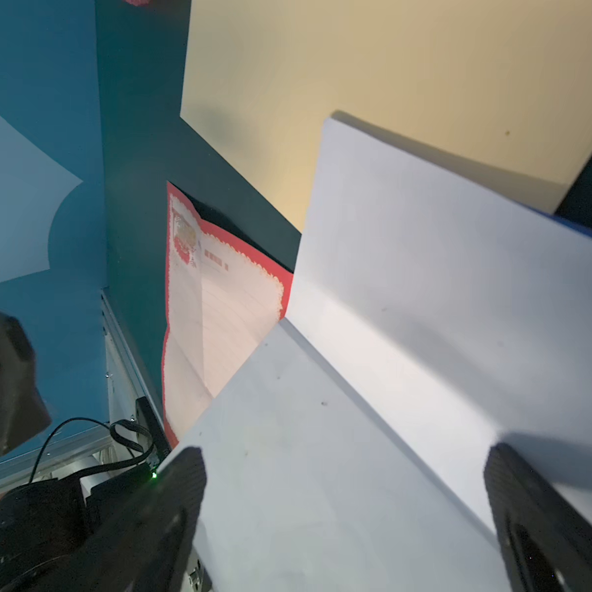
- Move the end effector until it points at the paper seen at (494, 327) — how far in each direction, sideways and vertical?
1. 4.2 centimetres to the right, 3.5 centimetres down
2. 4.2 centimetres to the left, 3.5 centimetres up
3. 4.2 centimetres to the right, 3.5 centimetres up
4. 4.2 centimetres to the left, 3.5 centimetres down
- 3
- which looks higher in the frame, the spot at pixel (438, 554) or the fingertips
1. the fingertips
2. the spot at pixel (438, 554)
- 1
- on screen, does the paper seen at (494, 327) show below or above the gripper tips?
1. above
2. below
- 1
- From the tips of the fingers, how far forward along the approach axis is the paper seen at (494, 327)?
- 1.4 centimetres.
